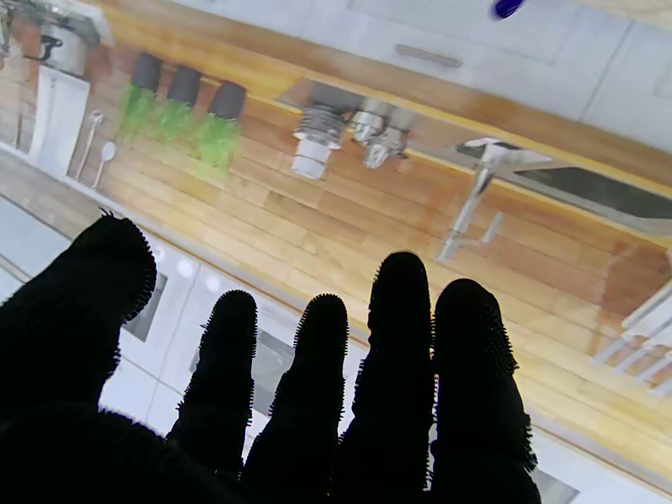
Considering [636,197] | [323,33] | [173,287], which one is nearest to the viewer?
[636,197]

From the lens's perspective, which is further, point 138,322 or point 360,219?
point 138,322

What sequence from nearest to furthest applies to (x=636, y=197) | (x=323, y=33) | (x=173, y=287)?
(x=636, y=197) < (x=323, y=33) < (x=173, y=287)

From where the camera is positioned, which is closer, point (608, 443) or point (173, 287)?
point (608, 443)

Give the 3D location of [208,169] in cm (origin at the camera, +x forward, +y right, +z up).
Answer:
(55.1, -19.0, 12.3)

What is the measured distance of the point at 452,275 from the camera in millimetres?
477

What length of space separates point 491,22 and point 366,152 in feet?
0.636

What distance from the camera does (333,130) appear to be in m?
0.508

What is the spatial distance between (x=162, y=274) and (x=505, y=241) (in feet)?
1.564

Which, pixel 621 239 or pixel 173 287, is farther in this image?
pixel 173 287

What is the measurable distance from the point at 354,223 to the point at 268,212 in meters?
0.121

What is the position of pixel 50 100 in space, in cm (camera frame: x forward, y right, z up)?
(62.5, -50.7, 27.1)

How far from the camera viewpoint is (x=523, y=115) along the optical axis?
0.463 meters

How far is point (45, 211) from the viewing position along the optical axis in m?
0.642

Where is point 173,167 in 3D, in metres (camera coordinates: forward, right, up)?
(0.568, -0.252, 0.130)

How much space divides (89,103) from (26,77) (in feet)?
0.478

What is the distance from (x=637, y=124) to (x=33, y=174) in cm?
90.1

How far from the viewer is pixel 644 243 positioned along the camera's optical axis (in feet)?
1.449

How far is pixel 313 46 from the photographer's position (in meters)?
0.513

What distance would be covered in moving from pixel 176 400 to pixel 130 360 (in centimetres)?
10.3

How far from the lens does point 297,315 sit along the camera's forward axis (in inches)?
20.52

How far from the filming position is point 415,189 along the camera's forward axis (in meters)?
0.486

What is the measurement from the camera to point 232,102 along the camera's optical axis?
54.2 centimetres
